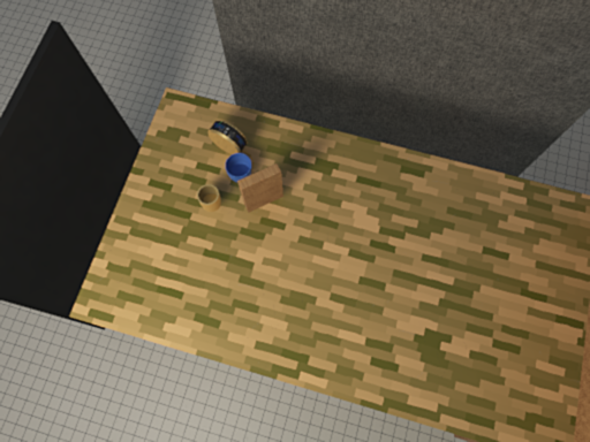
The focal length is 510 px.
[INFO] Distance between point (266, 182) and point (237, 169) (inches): 6 inches
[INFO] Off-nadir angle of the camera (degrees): 18 degrees
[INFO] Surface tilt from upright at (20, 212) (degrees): 0 degrees
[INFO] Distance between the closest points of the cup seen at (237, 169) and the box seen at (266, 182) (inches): 2 inches
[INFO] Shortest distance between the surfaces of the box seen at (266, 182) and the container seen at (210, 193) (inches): 2 inches
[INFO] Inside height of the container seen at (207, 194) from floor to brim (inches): 2 inches
